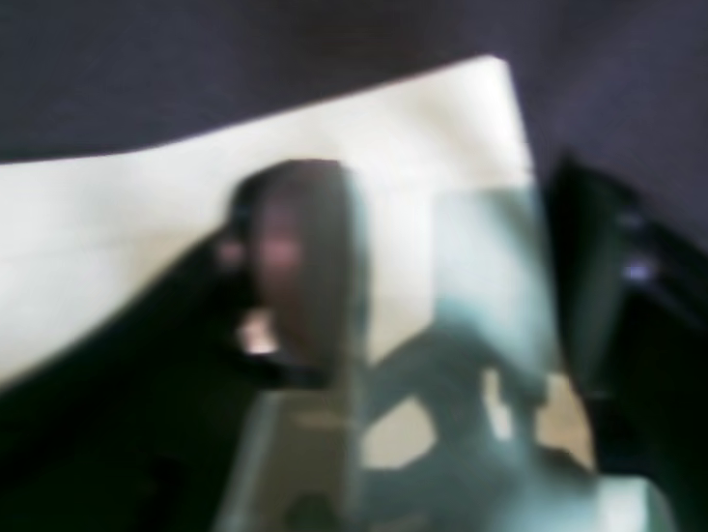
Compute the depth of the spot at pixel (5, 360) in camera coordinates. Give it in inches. 5.0 inches.
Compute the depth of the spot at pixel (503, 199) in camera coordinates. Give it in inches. 3.8 inches.
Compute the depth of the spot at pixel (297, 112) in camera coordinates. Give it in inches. 4.5 inches.
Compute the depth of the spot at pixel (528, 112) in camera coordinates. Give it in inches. 4.1 inches.
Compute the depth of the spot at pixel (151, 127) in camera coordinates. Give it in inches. 5.0 inches.
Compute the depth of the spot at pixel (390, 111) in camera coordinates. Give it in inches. 4.1 inches.
